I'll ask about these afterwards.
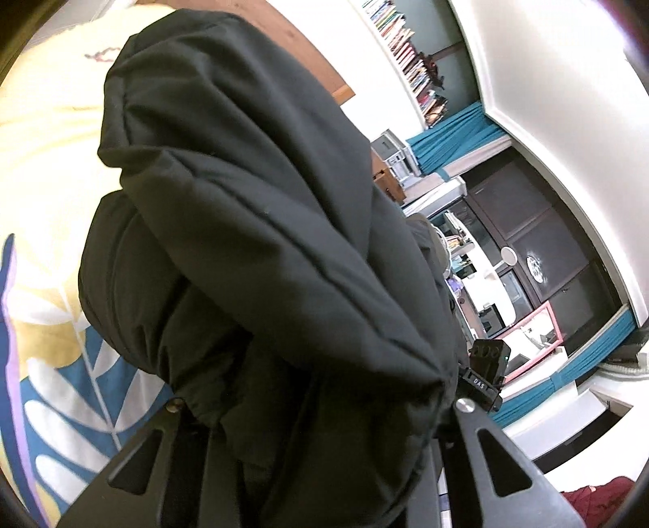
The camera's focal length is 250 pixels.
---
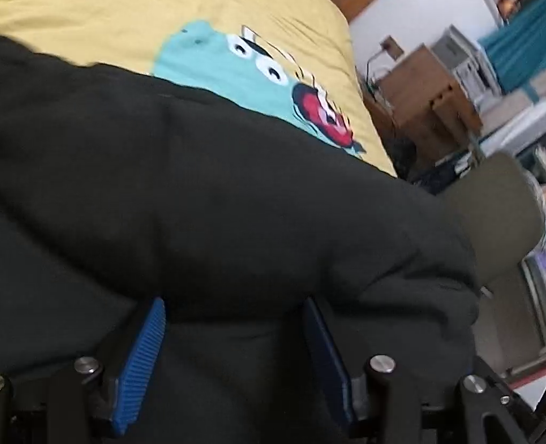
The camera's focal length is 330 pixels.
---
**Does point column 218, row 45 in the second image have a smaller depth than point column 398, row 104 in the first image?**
Yes

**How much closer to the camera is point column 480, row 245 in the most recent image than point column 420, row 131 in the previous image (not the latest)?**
0.94 metres

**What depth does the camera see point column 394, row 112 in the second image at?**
About 1.69 metres

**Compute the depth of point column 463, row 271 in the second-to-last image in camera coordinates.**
About 1.87 metres

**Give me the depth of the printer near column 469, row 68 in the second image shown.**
About 1.46 metres

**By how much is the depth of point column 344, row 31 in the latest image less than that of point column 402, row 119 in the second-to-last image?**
0.60 metres

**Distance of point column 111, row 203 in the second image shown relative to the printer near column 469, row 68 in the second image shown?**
About 1.98 metres

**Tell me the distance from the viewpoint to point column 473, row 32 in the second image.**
About 1.54 metres

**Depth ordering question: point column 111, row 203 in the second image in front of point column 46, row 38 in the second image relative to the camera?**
Yes

